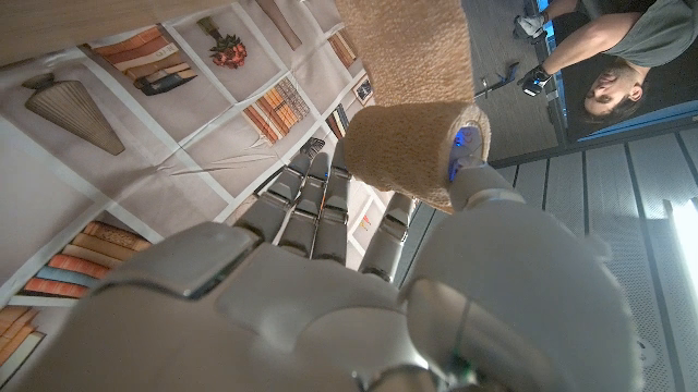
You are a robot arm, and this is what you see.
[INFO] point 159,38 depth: 505 mm
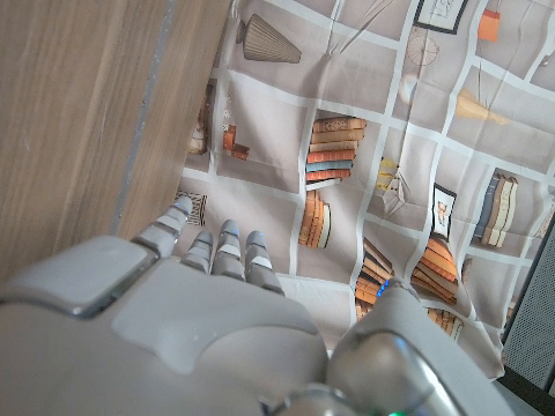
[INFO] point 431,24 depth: 579 mm
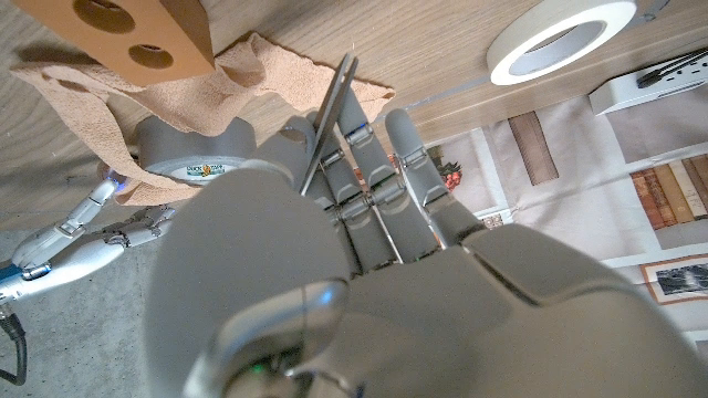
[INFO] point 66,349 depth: 682 mm
